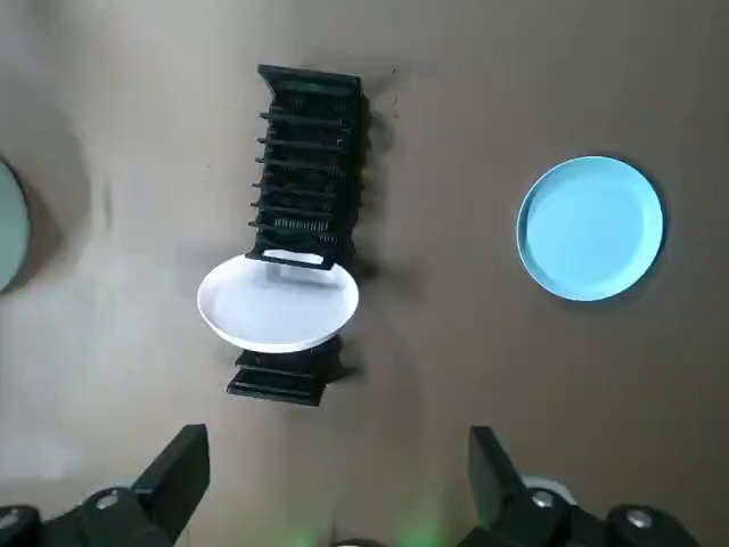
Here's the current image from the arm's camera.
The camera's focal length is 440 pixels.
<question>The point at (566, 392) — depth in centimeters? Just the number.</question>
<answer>61.1</answer>
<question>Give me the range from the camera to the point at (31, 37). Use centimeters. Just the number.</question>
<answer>57.8</answer>
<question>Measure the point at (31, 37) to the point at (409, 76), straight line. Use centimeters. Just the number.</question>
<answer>50.0</answer>
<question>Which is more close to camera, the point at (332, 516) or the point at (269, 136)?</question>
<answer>point at (269, 136)</answer>
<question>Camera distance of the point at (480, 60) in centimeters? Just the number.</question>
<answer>55.7</answer>
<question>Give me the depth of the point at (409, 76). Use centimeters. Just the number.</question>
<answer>56.4</answer>
